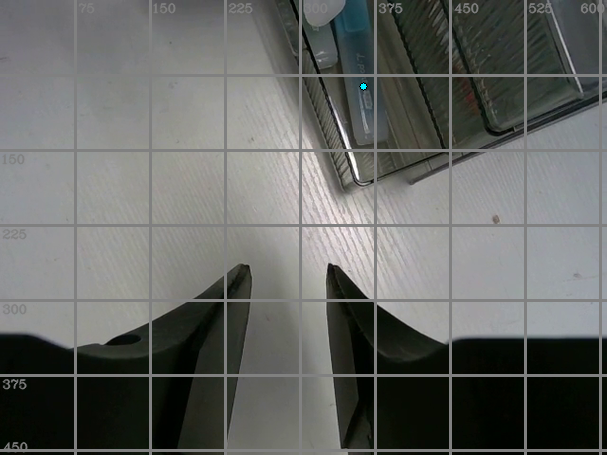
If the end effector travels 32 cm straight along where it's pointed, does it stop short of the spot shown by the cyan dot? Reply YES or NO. NO.
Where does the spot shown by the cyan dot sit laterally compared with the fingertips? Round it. Right by 5 cm.
